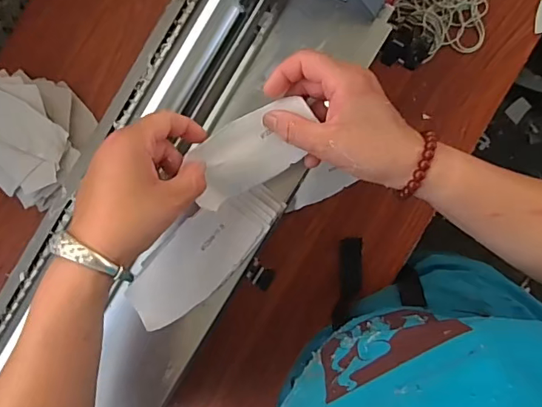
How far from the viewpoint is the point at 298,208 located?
0.606 meters

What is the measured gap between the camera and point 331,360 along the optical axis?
36.2 centimetres

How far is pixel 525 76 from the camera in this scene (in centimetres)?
121.7

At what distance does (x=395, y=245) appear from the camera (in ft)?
1.973

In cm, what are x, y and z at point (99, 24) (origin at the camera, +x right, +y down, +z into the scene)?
(-22.9, -23.9, 62.4)

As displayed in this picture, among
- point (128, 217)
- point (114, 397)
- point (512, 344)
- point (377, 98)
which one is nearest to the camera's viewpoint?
point (512, 344)

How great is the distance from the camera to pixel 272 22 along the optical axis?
43.8cm

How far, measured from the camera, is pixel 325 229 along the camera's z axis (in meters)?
0.613

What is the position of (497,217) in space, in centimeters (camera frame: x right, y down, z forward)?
(16.0, 1.0, 34.6)

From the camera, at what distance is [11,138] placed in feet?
1.849

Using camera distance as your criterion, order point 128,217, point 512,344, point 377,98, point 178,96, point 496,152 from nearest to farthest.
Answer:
point 512,344
point 128,217
point 377,98
point 178,96
point 496,152

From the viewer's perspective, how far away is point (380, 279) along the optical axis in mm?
603

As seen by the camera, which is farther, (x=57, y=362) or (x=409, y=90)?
(x=409, y=90)

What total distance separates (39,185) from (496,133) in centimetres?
114.3

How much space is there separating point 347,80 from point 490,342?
0.604ft

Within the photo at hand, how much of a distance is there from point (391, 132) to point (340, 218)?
28.4 centimetres

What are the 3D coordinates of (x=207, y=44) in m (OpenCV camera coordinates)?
(-0.053, -0.134, 0.397)

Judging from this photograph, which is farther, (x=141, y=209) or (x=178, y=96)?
(x=178, y=96)

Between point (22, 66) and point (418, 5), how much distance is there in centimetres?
52.0

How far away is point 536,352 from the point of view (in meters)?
0.255

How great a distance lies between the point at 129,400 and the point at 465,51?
1.991ft

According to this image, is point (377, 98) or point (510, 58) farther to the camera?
point (510, 58)

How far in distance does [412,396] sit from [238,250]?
0.650ft
